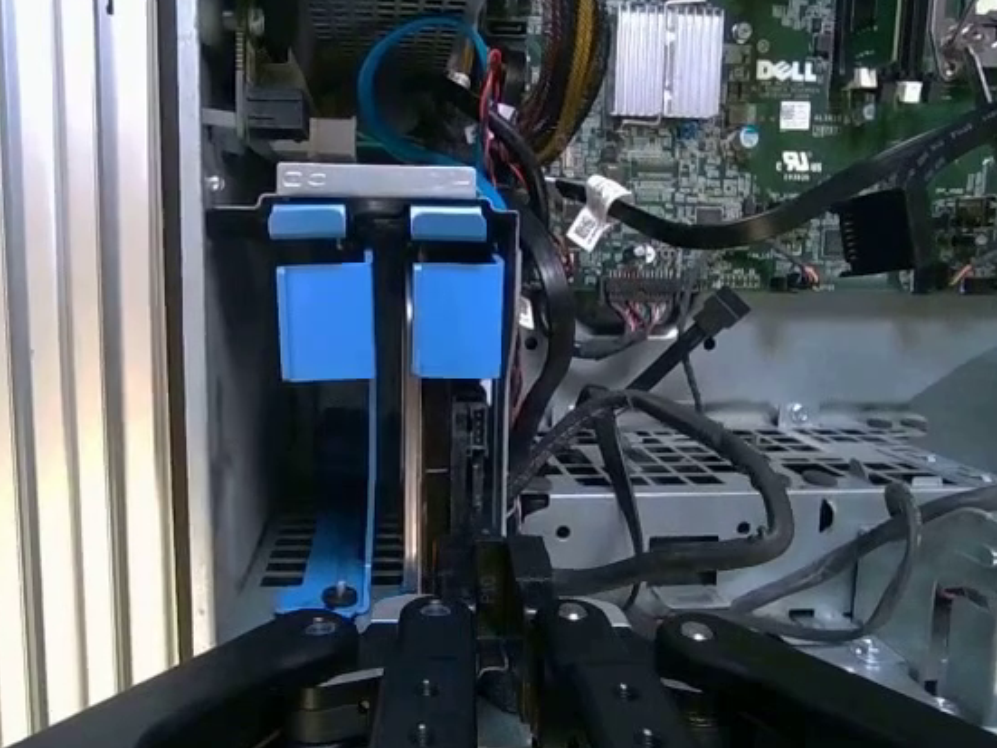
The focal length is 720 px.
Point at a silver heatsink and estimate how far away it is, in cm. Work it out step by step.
Location: (668, 46)
Endpoints: (665, 117), (671, 5)
Size in pixels = sqrt((671 - 665)**2 + (117 - 5)**2) = 112 px
Actual size ~ 4.4 cm
Distance from the camera = focal length * actual size / size in pixels = 720 * 4.4 / 112 = 28.3 cm
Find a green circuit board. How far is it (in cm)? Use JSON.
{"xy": [688, 171], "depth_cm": 29.8}
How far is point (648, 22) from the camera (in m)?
0.281
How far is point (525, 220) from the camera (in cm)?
20.5
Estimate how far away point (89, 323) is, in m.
0.307
